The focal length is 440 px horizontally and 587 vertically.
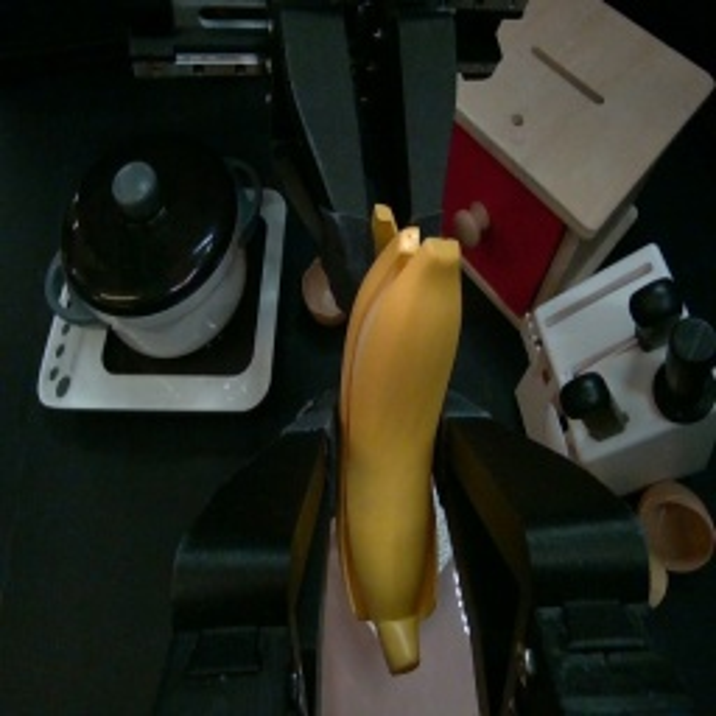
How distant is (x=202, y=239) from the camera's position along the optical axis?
0.273 m

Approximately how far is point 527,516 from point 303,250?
32.3 centimetres

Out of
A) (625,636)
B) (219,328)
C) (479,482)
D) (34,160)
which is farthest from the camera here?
(34,160)

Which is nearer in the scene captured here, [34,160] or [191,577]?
[191,577]

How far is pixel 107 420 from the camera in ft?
1.068

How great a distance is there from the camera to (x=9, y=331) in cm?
35.3

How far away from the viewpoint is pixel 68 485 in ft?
1.013

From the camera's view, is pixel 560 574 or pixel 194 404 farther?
pixel 194 404

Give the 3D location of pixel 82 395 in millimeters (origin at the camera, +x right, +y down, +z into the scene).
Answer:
(-195, 21, 306)

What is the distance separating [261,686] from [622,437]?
19.4cm

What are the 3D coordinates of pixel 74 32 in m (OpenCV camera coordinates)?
(-0.305, -0.258, 0.463)

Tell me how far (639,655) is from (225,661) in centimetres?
6.4

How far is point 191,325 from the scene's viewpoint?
288 mm

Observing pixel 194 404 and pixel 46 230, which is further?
pixel 46 230

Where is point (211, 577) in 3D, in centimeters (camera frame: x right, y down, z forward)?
(-2.4, 2.7, 7.1)

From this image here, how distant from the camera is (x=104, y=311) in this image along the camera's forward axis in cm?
26.4

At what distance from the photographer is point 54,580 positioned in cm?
28.6

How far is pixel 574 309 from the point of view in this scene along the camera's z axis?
22.9 centimetres

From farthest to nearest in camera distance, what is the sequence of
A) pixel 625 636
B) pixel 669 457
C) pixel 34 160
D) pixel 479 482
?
pixel 34 160, pixel 669 457, pixel 479 482, pixel 625 636

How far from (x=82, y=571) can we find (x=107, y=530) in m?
0.023

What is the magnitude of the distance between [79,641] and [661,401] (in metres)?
0.342

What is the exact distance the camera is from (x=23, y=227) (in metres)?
0.390

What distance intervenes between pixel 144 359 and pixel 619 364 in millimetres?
297
